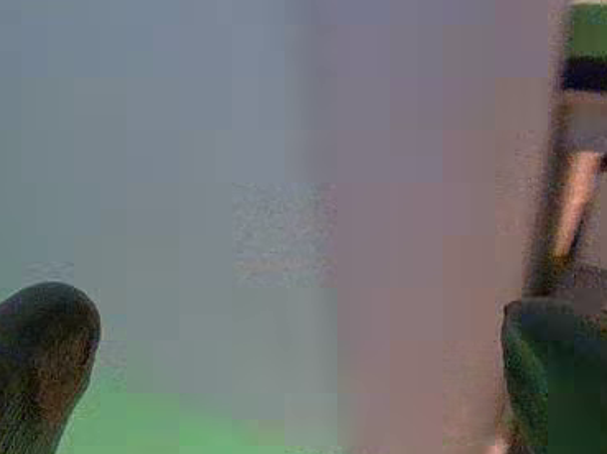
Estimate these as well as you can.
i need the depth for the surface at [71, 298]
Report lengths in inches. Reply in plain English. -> The surface at [71, 298] appears at a camera distance of 3.7 inches.
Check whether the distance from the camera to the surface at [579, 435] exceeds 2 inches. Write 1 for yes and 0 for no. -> 1
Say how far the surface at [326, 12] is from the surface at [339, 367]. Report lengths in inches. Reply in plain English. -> Measured point to point, the surface at [326, 12] and the surface at [339, 367] are 5.5 inches apart.
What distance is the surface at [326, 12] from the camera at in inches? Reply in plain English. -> Seen from the camera, the surface at [326, 12] lies at a depth of 8.1 inches.
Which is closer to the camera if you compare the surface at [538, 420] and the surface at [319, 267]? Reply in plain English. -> Depth-wise, of the surface at [538, 420] and the surface at [319, 267], the nearer is the surface at [538, 420].
